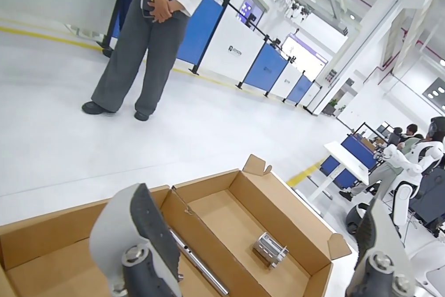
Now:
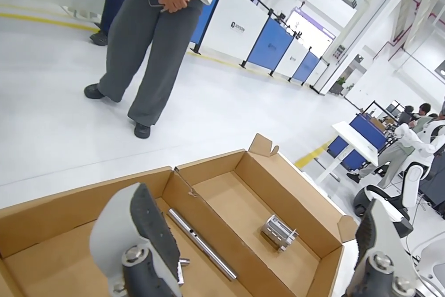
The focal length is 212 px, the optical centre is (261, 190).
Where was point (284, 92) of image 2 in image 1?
[279, 111]
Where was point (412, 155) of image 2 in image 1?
[401, 174]
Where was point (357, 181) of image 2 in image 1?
[349, 199]
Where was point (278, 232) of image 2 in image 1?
[269, 249]
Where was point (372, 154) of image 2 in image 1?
[362, 173]
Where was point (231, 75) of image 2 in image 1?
[227, 95]
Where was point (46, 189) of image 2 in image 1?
[40, 202]
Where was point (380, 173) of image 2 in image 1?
[371, 191]
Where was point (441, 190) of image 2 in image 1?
[431, 209]
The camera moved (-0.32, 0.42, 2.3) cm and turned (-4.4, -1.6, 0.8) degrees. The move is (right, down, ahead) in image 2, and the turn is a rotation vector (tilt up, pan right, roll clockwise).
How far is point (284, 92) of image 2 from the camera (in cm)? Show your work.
In image 1: (279, 111)
Lens distortion: small
With the camera's turn undone = (279, 111) rotated by (4.4, 1.6, -0.8) degrees = (284, 91)
Disparity in y = 91 - 92 = -1 px, too small to triangulate
Estimated depth ≈ 472.1 cm
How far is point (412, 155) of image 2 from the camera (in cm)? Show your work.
In image 1: (401, 174)
Lens distortion: small
With the camera's turn undone = (401, 174) rotated by (4.4, 1.6, -0.8) degrees = (411, 155)
Disparity in x = 411 - 412 = -1 px, too small to triangulate
Estimated depth ≈ 216.5 cm
